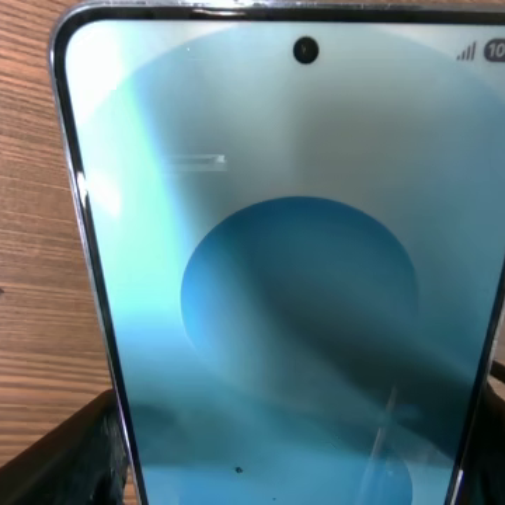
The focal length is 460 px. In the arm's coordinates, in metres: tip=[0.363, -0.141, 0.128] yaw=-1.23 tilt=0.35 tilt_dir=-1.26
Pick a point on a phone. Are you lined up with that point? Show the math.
Phone: at (306, 140)
Spot straight below the gripper: (293, 414)
Offset right in the picture ≈ 0.000 m
Offset up in the picture ≈ 0.057 m
Picture right, in the arm's axes = (cos(yaw), sin(yaw)) = (cos(-1.23), sin(-1.23)) = (0.334, -0.942)
Picture up, in the arm's axes = (-sin(yaw), cos(yaw)) = (0.942, 0.334)
Move = offset right · picture right + offset up · picture up = 0.000 · (0.334, -0.942) + 0.057 · (0.942, 0.334) = (0.054, 0.019) m
New position = tip + move = (0.363, -0.141) + (0.054, 0.019) = (0.417, -0.122) m
Length of the move = √(0.054² + 0.019²) = 0.057 m
Lined up (within 0.02 m)? 0.057 ≥ 0.02, so no
